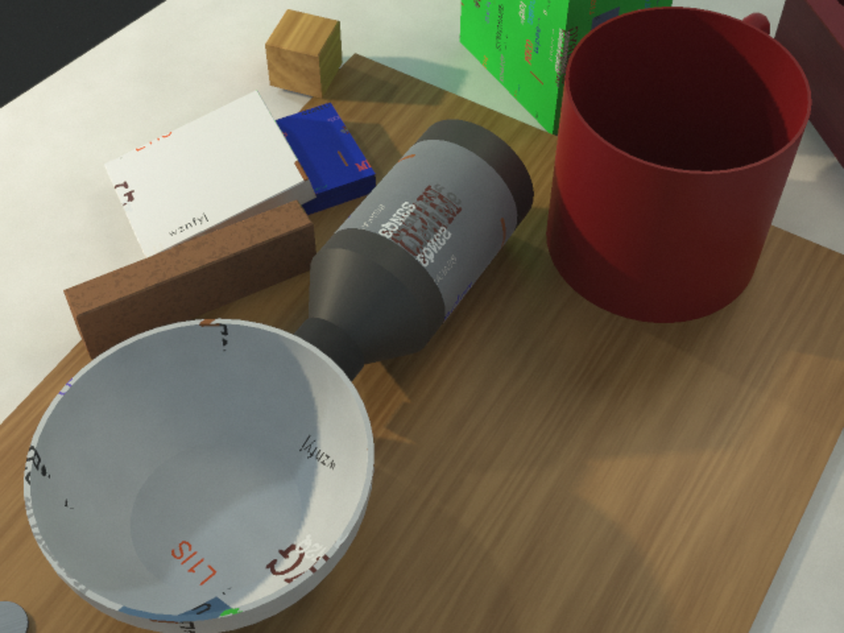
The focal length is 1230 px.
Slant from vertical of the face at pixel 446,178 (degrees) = 82
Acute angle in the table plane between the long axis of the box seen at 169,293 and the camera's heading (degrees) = 61
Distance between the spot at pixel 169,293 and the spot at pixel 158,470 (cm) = 7.7
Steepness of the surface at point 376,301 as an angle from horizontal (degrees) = 44
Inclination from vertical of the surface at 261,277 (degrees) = 0
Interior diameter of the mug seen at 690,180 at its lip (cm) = 9.5
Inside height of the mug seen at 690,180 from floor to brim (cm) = 9.2
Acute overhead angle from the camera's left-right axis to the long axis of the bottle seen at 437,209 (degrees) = 58
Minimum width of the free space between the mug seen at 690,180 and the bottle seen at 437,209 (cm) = 0.8
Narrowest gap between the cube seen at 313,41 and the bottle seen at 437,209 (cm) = 8.1
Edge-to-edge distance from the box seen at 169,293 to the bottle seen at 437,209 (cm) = 1.4
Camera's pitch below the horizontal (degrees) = 53
